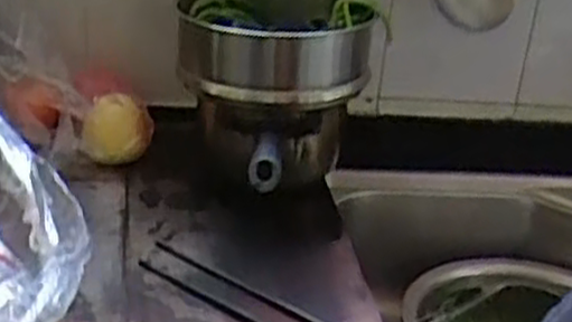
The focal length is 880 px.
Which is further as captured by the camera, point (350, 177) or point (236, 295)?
point (350, 177)

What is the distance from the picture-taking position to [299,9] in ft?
3.56

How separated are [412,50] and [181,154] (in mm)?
358

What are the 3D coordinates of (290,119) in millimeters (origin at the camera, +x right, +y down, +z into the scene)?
(5, -46, 959)

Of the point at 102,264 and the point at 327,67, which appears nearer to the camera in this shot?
the point at 102,264

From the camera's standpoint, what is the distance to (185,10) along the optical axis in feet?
3.28

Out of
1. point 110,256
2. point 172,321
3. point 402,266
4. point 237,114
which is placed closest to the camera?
point 172,321

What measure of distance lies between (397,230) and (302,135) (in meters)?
0.23

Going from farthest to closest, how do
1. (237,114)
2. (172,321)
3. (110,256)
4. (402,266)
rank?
1. (402,266)
2. (237,114)
3. (110,256)
4. (172,321)

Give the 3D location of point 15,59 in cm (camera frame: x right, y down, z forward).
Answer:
(-30.9, -11.6, 100.1)

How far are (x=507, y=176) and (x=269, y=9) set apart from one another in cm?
39.3

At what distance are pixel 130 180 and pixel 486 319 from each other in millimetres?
461

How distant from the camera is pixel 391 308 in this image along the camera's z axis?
1.09m

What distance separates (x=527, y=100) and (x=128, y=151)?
1.886ft

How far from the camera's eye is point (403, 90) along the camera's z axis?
3.958 ft

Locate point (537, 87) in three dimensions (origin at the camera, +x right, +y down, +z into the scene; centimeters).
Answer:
(35.6, -10.3, 125.2)

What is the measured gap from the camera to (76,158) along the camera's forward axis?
3.309 ft

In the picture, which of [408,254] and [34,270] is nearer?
[34,270]

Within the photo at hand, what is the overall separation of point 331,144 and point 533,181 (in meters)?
0.32

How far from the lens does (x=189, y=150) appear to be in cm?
104.1

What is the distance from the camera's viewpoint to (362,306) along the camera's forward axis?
31.66 inches

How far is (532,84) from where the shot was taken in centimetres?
124.9

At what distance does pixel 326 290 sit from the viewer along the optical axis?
2.744 ft
